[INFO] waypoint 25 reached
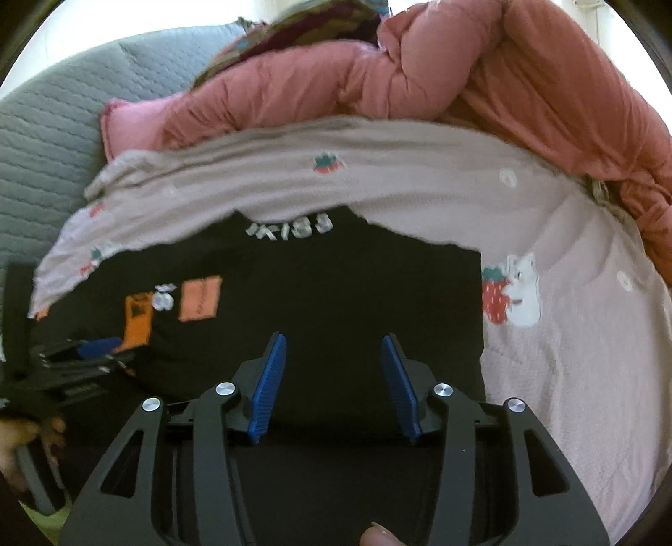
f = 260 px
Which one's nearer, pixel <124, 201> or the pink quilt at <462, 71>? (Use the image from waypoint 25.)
The pink quilt at <462, 71>.
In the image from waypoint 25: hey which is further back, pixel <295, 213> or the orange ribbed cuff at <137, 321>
Pixel <295, 213>.
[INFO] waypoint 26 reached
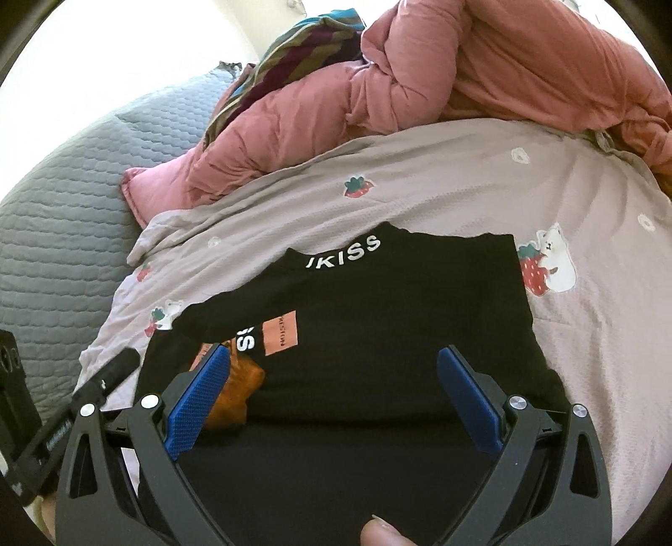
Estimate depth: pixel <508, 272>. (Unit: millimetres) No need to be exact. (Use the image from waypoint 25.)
215 mm.
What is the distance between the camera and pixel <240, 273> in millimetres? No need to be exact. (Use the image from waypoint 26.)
382 mm.
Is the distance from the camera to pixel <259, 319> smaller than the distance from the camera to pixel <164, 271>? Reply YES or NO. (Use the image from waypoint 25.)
YES.
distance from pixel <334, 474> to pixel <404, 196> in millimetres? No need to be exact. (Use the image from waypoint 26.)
336 mm.
